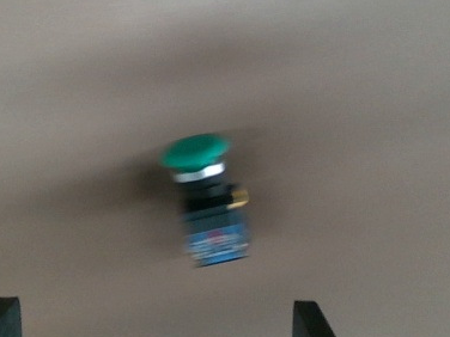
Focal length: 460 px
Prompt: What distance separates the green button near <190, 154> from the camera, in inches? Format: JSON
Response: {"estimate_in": 10.9}

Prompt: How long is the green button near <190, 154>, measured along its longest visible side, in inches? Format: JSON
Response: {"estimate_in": 1.7}

